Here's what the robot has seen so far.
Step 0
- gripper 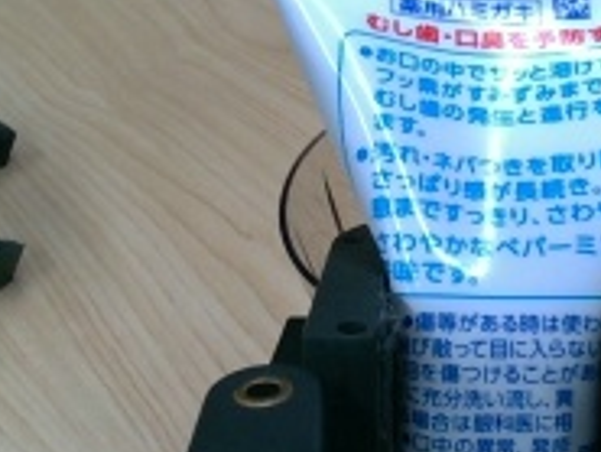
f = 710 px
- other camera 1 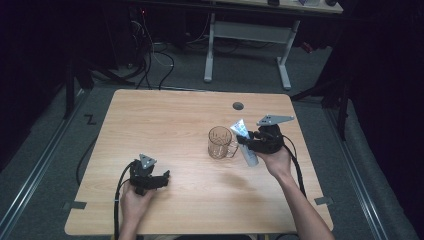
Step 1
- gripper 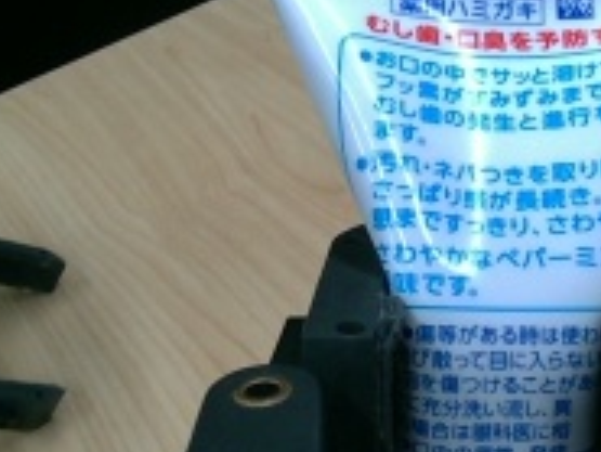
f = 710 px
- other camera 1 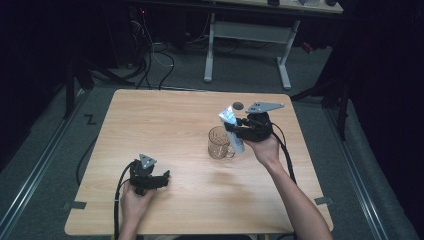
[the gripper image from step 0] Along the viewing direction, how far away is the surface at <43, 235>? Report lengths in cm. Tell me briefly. The camera is 35.0cm from the surface at <43, 235>.
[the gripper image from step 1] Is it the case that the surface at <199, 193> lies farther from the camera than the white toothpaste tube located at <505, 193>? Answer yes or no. yes
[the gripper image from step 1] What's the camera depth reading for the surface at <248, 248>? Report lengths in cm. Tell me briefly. Depth: 37.9cm.
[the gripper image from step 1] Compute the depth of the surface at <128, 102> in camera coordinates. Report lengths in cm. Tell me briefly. Close to 49.4cm.
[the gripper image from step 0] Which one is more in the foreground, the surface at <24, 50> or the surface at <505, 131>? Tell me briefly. The closer one is the surface at <505, 131>.
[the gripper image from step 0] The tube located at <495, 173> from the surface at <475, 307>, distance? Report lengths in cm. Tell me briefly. Straight line: 1.6cm.
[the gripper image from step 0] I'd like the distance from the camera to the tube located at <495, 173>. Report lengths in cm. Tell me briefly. About 8.1cm from the camera.
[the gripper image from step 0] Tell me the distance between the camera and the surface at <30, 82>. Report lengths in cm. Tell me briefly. Estimated at 42.8cm.
